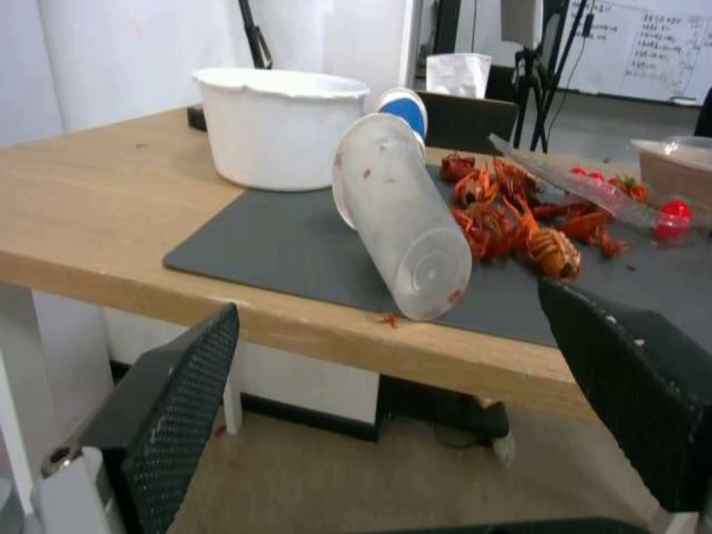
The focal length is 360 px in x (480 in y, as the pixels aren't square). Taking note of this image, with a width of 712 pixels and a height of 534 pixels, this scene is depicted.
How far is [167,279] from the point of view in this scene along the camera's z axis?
10.77 inches

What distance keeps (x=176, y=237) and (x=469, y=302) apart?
0.259 metres

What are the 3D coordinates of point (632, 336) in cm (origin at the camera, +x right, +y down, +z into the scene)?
(6.2, 1.1, 8.0)

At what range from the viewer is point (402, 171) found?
272mm

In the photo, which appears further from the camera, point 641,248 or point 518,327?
point 641,248

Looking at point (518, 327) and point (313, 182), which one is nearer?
point (518, 327)

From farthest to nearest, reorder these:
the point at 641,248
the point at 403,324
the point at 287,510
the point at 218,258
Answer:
the point at 287,510, the point at 641,248, the point at 218,258, the point at 403,324

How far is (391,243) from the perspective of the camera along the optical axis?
0.795ft

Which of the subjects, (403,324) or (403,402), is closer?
(403,324)

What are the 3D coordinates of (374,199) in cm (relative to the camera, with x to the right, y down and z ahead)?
(1.4, -4.0, 26.7)

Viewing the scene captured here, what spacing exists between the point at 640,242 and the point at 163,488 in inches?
19.40

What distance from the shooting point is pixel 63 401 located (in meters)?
1.073

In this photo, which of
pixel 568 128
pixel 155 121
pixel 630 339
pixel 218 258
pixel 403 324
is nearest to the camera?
pixel 630 339

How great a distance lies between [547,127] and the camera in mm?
2655

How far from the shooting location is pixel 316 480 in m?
1.052

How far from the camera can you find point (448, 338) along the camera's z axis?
0.791 feet

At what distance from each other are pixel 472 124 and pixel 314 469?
838 mm

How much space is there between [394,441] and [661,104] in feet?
8.267

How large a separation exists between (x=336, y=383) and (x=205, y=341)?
1086 mm

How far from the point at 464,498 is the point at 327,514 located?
0.400m

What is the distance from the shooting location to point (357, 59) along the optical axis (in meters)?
0.780

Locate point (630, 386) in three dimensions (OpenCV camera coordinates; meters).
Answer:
(0.061, 0.019, 0.079)

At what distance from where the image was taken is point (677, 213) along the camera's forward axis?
42.7 centimetres
